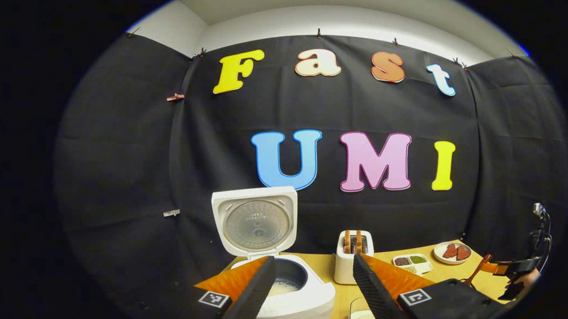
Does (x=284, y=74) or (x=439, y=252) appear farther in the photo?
(x=284, y=74)

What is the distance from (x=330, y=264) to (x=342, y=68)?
1063 millimetres

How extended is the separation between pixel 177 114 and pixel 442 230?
5.514 ft

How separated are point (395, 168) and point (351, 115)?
1.121 ft

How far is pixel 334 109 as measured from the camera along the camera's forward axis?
0.755m

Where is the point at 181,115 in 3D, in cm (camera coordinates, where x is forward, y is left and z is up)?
(91.4, 63.3, 32.1)

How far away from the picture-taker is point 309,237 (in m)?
0.753

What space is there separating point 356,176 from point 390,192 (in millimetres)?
184

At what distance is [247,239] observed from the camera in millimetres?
469

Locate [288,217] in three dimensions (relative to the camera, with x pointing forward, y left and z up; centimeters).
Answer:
(49.2, -1.1, -19.4)

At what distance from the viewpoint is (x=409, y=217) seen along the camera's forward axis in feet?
2.084

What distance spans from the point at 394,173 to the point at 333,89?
21.06 inches

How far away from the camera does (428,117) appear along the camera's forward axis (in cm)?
62.6

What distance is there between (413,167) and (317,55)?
817 millimetres

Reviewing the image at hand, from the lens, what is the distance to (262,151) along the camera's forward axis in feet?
2.691

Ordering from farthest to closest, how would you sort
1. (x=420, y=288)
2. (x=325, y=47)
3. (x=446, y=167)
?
(x=325, y=47) > (x=446, y=167) > (x=420, y=288)

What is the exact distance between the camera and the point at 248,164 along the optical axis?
0.833 metres

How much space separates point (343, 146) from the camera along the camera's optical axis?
74.0cm

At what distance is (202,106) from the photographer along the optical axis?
0.907 metres

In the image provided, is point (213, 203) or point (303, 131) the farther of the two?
point (303, 131)

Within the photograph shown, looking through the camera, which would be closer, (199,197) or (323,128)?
(323,128)

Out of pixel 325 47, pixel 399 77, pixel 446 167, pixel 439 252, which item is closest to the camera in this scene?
pixel 439 252

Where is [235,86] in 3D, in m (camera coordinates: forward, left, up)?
(0.871, 0.277, 0.459)
